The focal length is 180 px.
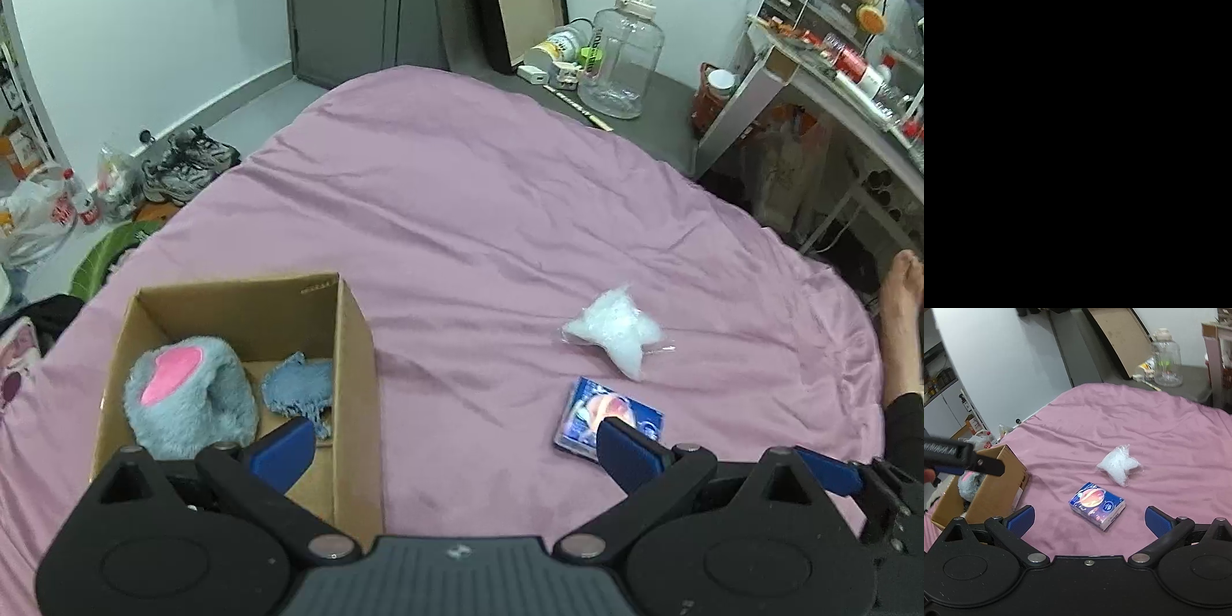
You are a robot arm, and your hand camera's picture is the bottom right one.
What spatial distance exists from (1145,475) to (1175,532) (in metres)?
0.217

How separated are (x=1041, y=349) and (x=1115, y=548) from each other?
1.587 metres

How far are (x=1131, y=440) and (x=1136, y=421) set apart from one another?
0.070m

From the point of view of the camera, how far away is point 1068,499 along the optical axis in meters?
0.297

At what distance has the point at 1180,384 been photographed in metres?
0.525

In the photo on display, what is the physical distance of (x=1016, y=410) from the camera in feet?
4.675

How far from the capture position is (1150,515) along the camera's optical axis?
0.113m

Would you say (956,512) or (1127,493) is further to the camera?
(956,512)

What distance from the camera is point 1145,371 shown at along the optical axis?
2.024 ft

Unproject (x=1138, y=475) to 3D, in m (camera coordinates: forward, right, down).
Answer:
(0.283, 0.101, 0.022)

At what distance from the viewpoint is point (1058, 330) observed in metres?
1.220

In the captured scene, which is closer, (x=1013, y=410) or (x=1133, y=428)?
(x=1133, y=428)

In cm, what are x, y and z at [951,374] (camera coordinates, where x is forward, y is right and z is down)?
(181.2, -184.3, -124.7)

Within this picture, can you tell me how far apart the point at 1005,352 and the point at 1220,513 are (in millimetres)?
1554

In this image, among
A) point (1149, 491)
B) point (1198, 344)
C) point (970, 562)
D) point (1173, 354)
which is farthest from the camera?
point (1198, 344)

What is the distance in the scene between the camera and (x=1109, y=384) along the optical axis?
0.573m

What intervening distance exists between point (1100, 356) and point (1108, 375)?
0.299 feet

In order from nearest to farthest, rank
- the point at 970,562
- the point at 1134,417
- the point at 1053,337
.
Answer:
the point at 970,562 → the point at 1134,417 → the point at 1053,337

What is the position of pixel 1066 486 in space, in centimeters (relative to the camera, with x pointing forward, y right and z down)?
(31.9, -2.1, 4.4)

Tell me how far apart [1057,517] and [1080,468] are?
107mm

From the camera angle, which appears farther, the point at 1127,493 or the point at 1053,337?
the point at 1053,337

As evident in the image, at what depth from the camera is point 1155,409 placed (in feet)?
1.311

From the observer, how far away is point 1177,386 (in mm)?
523
